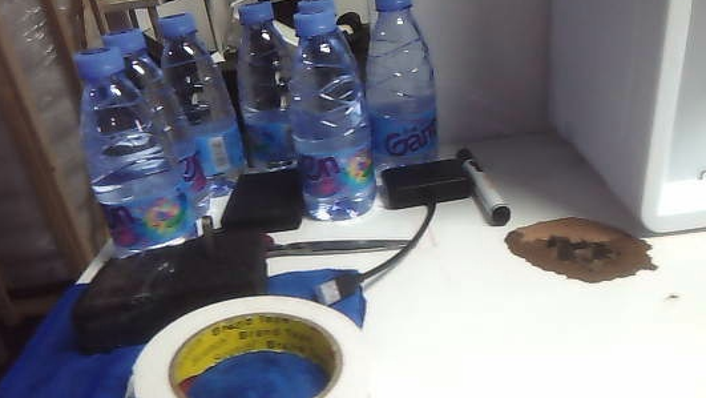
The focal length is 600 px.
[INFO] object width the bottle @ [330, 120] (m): 0.06
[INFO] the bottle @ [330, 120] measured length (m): 0.16
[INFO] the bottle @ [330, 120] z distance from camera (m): 0.49
